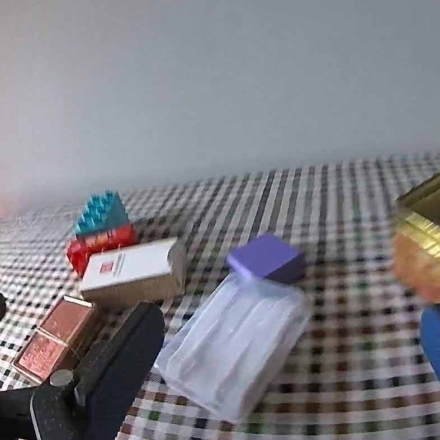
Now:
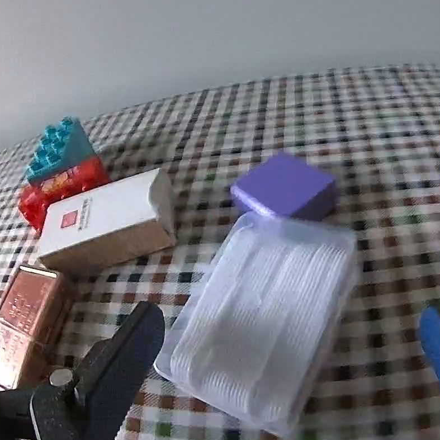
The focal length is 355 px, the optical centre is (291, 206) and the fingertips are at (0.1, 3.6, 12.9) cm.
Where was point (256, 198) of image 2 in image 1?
[242, 263]
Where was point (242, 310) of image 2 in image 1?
[219, 338]
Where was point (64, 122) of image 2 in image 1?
[106, 194]
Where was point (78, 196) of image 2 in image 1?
[114, 251]
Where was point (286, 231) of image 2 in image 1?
[258, 288]
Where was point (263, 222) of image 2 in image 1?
[243, 280]
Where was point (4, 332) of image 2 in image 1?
[42, 342]
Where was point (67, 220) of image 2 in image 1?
[104, 267]
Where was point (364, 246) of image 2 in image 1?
[319, 303]
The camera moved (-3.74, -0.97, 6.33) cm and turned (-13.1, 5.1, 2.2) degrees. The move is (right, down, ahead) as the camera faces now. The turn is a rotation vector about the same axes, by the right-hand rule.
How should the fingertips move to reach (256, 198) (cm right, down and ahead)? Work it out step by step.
Same point in image 1: (242, 263)
Lens distortion: small
Without the rotation = (242, 263) rotated by (13.1, -5.1, -2.2) degrees = (211, 184)
Shift in x = 211 - 256 = -45 px
Pixels from centre = 211 - 291 = -80 px
Depth = (focal length × move right - pixels from centre × move ahead) / shift = (355 × (-3.74) - (-80) × 6.33) / (-45) = (-1327.7 - (-506.4)) / (-45) = -821.3 / (-45) = 18.3 cm
Right of the camera = (x - centre x) × depth / focal length = (256 - 291) × 18.3 / 355 = -1.8 cm
Down from the camera = (y - centre y) × depth / focal length = (198 - 206) × 18.3 / 355 = -0.4 cm
Offset = (right, down, depth) - fingertips = (-1.8, -0.4, 18.3) - (0.1, 3.6, 12.9) = (-1.9, -4.0, 5.4) cm
Would the fingertips close on that exact spot? no
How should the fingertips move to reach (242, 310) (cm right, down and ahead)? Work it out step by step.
Same point in image 1: (219, 338)
Lens distortion: too large to triangulate
Depth ≈ 13.4 cm
Right of the camera ≈ -1.9 cm
Down from the camera ≈ 4.1 cm
Offset = (right, down, depth) - fingertips = (-1.9, 4.1, 13.4) - (0.1, 3.6, 12.9) = (-2.0, 0.5, 0.5) cm
Would the fingertips close on that exact spot? maybe
